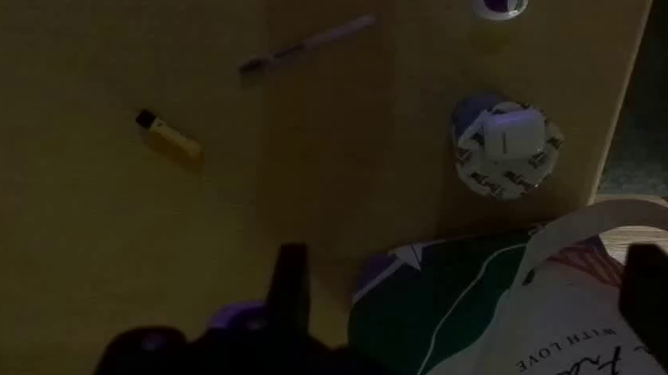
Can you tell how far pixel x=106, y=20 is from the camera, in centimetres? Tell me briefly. From the viewpoint of this photo, pixel x=106, y=20 is 55.5 cm away.
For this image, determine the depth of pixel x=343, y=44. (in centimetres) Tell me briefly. Relative to the camera, pixel x=343, y=44 sits at a depth of 56.9 cm.
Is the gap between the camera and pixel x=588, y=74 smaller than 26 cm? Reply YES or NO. NO.
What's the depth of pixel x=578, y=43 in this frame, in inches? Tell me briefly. Pixel x=578, y=43 lies at roughly 22.6 in from the camera.
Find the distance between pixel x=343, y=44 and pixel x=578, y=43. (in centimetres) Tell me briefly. Straight-line distance, pixel x=343, y=44 to pixel x=578, y=43: 23.5 cm.
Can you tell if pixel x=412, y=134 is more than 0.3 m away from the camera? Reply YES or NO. YES.
